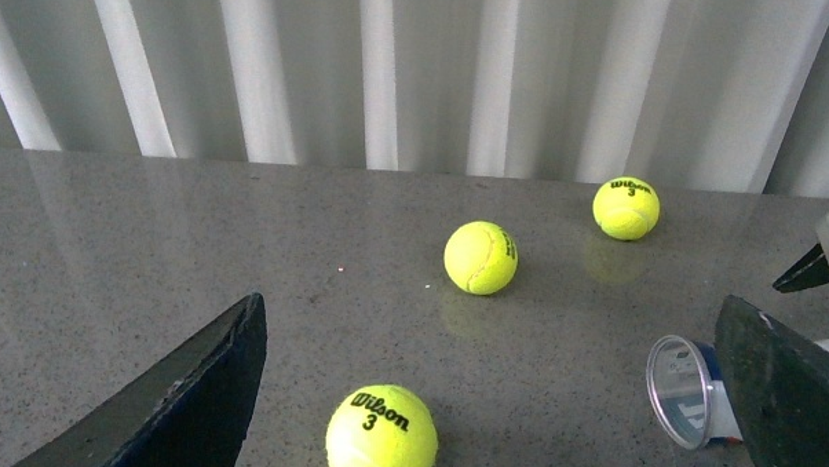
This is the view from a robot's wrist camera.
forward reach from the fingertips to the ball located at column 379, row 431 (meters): 0.13
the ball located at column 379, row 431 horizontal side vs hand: left
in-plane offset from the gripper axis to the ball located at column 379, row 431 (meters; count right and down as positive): [-0.04, 0.20]
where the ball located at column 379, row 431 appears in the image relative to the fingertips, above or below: below
